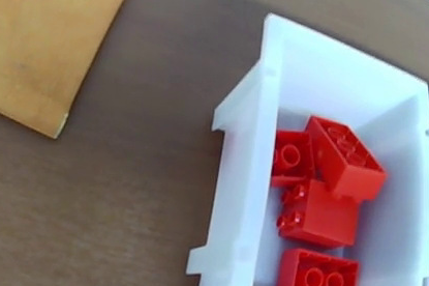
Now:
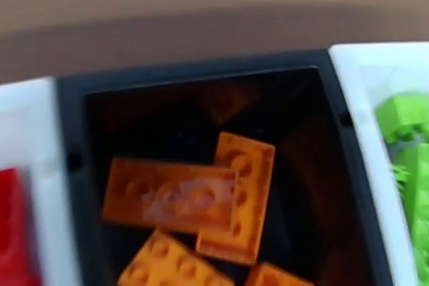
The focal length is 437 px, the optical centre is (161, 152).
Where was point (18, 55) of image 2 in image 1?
hidden
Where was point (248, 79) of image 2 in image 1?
out of view
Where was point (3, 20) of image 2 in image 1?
[323, 19]
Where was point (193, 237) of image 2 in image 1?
hidden
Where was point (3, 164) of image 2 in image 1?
[342, 119]
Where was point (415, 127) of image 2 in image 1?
out of view
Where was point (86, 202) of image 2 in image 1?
out of view
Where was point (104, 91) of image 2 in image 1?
out of view
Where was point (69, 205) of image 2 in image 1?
out of view
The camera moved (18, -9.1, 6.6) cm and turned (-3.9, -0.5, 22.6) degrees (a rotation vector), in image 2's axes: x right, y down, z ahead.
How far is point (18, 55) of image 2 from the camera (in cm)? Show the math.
In image 1: hidden, so can't triangulate
Estimated depth ≈ 24.7 cm
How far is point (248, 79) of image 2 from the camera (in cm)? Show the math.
In image 1: out of view, so can't triangulate
Estimated depth ≈ 17.5 cm
